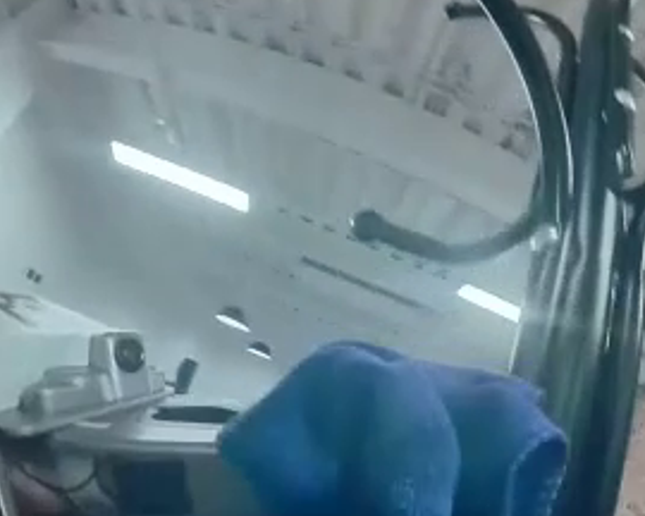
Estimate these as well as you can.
* **distance from camera to the point at (306,252):** 13 feet
* **depth of the point at (297,65):** 7 feet
* **sensor-to-point at (361,273) distance:** 13 feet
* **depth to the point at (321,151):** 9 feet
